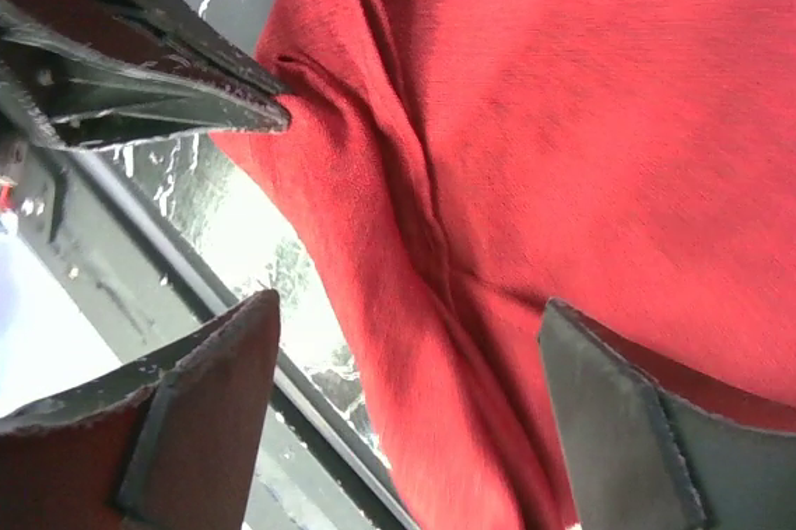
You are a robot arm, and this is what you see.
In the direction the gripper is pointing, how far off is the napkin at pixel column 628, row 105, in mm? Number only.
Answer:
53
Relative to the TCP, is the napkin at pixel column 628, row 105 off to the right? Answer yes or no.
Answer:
yes
